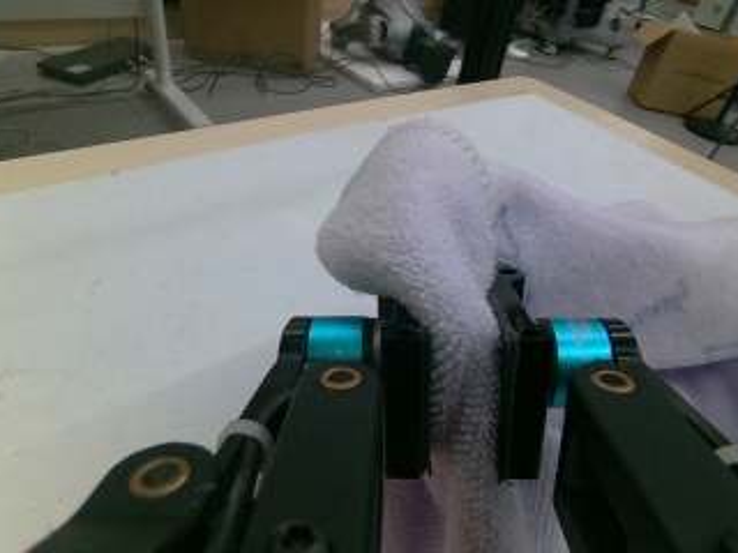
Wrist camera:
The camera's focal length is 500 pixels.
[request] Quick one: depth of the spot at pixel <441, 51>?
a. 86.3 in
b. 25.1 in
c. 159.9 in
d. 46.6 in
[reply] a
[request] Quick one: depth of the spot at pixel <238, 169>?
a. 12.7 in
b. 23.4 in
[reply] a
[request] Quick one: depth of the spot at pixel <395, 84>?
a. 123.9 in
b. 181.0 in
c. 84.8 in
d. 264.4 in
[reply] c
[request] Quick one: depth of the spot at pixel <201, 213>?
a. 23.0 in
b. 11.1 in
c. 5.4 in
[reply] b
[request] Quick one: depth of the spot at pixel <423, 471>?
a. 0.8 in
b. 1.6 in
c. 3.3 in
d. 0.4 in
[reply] c
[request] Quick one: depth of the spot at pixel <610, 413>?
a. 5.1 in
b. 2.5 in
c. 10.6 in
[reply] b
